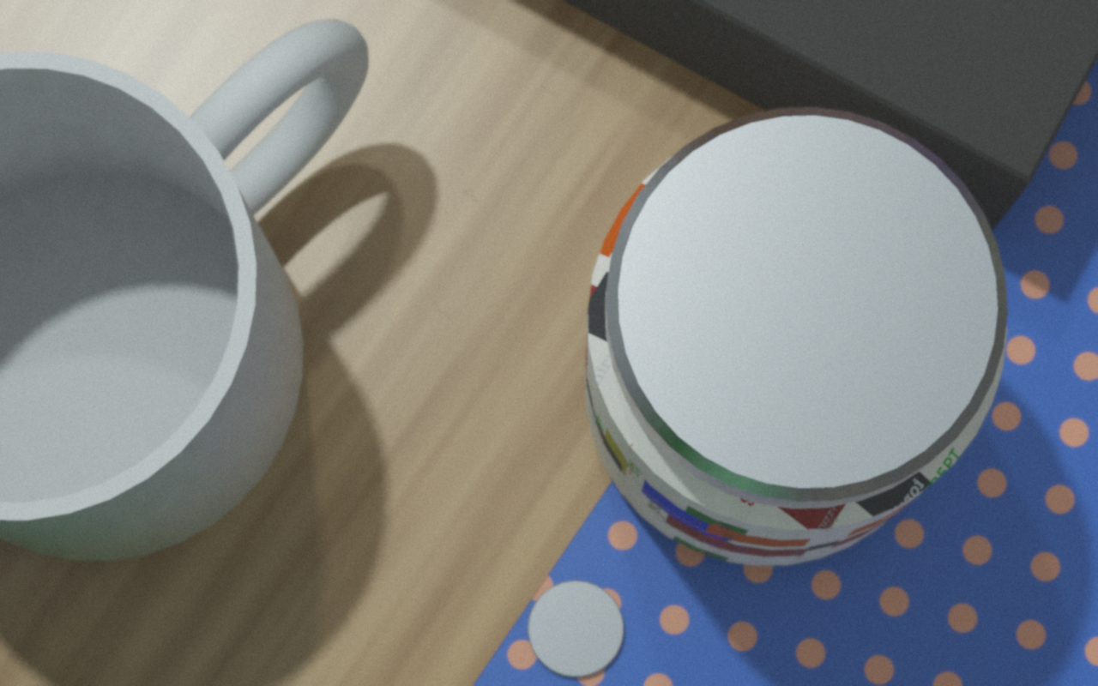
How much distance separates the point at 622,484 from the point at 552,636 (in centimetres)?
3.7

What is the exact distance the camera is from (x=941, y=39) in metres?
0.49

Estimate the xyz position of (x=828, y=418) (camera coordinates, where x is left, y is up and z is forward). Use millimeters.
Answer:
(-45, -12, 425)

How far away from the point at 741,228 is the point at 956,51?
8.3 cm

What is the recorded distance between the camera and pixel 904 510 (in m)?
0.52

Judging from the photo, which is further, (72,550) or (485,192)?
(485,192)

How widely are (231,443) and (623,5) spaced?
0.12m

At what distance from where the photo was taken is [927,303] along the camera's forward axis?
42.8cm

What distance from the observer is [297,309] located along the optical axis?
528mm

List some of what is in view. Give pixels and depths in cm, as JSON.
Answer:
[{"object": "coin", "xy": [576, 628], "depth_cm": 51.7}]

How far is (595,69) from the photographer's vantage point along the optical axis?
538 mm

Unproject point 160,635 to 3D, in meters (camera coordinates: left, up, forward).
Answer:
(0.077, -0.058, 0.519)

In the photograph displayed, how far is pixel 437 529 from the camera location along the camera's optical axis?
522 mm

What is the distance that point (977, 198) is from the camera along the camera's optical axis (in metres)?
0.51

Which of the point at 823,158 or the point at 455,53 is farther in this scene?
the point at 455,53

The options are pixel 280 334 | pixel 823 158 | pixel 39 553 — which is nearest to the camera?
pixel 823 158

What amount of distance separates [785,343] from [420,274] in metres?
0.12

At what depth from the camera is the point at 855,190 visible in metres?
0.43
